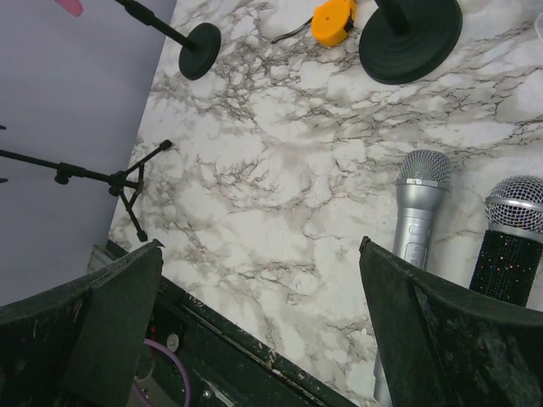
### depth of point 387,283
11.0 cm.

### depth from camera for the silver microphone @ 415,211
29.7 cm.

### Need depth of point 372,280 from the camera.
12.7 cm.

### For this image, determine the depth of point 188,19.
69.4 cm.

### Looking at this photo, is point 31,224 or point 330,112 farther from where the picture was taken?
Point 31,224.

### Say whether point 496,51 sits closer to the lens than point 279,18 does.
Yes.

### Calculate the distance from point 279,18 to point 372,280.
50.6 cm.

